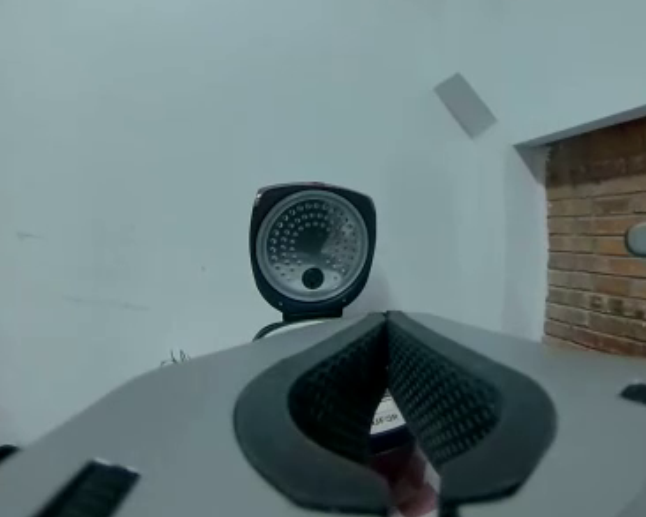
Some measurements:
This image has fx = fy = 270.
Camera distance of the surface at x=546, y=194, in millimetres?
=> 683 millimetres or so.
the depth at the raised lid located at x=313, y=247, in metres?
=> 0.562 metres from the camera.
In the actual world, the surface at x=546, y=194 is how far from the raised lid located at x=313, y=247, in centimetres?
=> Straight line: 79.7 centimetres.
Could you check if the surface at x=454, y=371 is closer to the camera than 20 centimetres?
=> yes
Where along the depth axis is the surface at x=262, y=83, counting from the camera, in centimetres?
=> Approximately 64.3 centimetres.
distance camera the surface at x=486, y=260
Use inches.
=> It's about 30.5 inches away.
